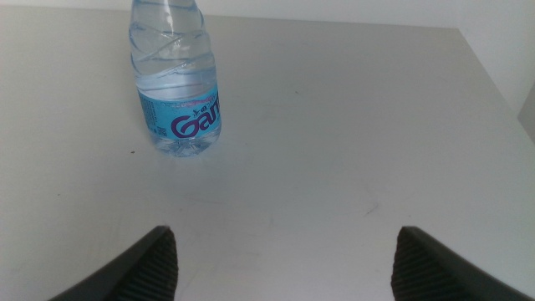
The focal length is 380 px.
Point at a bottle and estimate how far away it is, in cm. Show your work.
Pixel: (173, 62)
Edge pixels: (136, 80), (215, 72)
Size in the image = sqrt((215 - 136)^2 + (80 - 72)^2) = 79 px
Real size ≈ 6.1 cm
Distance from the camera = focal length * real size / size in the image = 380 * 6.1 / 79 = 29.3 cm
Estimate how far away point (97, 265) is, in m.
0.257
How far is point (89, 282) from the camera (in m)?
0.082
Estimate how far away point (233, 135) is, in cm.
37.2
